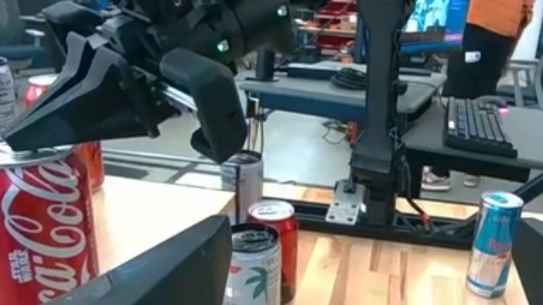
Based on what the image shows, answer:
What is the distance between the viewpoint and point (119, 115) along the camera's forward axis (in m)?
0.293

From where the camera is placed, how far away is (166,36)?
0.289 meters

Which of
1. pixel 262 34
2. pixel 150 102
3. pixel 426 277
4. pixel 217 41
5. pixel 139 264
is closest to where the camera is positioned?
pixel 139 264

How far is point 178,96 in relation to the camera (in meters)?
0.274

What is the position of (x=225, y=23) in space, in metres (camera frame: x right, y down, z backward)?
(-0.030, -0.087, -0.317)

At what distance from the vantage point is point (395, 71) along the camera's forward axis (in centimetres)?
62.6

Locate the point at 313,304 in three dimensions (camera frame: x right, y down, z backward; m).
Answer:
(0.053, 0.190, -0.568)

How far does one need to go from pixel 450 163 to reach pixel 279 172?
7.864 ft

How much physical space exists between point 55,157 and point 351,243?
525 millimetres

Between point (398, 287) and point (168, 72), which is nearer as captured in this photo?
point (168, 72)

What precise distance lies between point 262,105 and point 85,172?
3.087 ft

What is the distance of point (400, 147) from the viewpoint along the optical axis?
674mm

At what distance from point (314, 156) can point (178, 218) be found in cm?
326.4

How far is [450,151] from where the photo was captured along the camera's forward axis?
38.80 inches

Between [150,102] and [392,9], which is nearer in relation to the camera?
[150,102]

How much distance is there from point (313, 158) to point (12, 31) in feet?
11.147

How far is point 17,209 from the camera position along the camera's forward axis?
0.257 meters

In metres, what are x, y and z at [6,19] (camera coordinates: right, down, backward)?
(-2.576, -1.312, -4.857)

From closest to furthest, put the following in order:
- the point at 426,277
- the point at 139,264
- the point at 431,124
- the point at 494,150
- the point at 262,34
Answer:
the point at 139,264, the point at 262,34, the point at 426,277, the point at 494,150, the point at 431,124

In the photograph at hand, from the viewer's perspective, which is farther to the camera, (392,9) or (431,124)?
(431,124)

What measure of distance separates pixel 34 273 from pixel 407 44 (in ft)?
3.503

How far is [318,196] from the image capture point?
87.3cm

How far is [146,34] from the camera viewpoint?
29.4 centimetres
